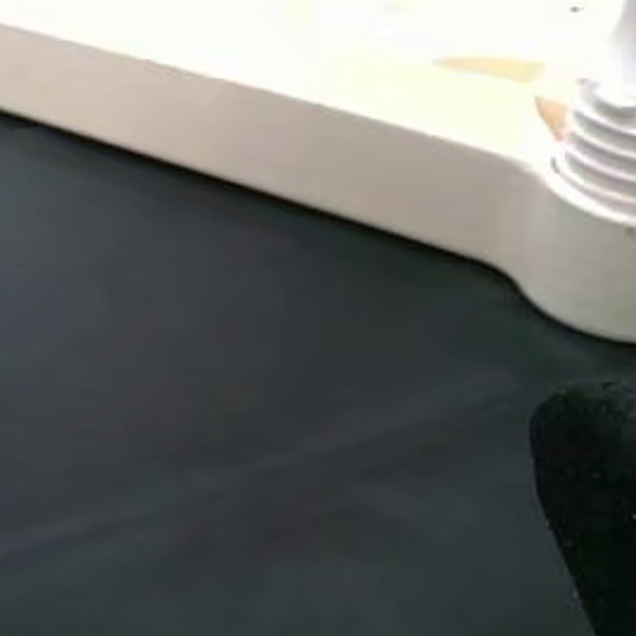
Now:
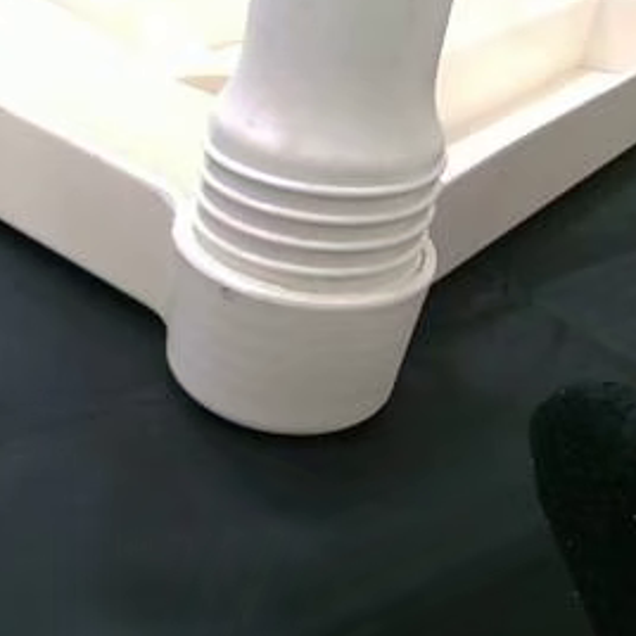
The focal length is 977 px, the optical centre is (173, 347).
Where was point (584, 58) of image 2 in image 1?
out of view
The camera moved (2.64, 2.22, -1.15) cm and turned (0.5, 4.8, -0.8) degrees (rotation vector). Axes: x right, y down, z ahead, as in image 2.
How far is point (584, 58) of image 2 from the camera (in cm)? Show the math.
Same point in image 1: out of view, so can't triangulate
Depth by eye ≈ 43.6 cm
